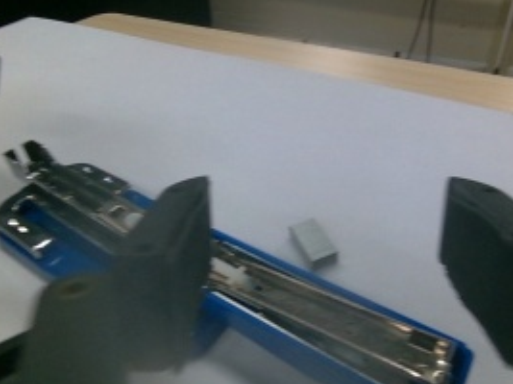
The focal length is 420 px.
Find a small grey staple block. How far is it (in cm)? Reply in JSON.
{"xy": [314, 240], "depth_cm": 18.5}
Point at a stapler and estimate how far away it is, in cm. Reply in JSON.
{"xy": [316, 304], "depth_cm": 12.6}
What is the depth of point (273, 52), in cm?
42.2
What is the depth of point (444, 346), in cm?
10.8
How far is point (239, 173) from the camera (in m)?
0.237
